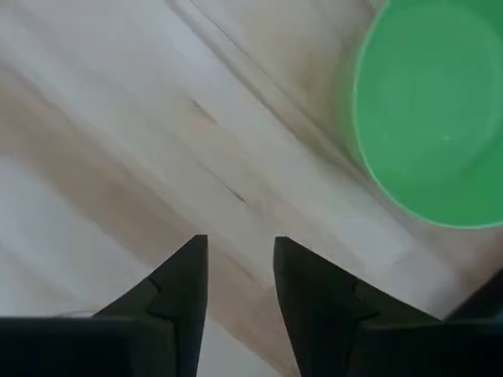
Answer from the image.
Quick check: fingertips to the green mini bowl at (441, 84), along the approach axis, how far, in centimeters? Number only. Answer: 10.5
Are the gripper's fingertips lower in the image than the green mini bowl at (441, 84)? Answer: yes
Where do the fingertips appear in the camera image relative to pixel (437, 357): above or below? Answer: above
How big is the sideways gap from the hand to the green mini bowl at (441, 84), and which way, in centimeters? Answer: 11.8 right
